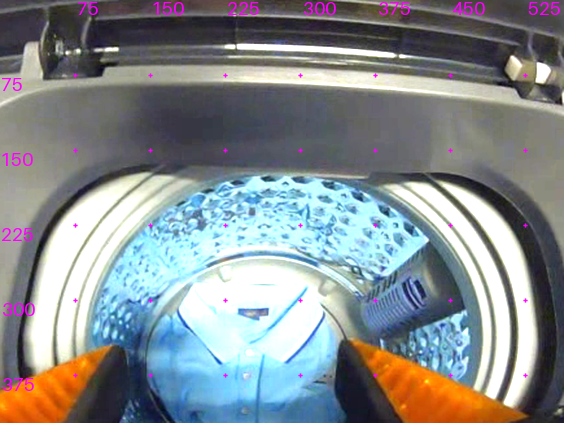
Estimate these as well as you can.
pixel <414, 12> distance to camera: 15.3 cm
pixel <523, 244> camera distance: 20.3 cm
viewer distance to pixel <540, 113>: 16.0 cm
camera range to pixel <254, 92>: 15.7 cm
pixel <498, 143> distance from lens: 18.0 cm
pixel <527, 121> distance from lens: 16.5 cm
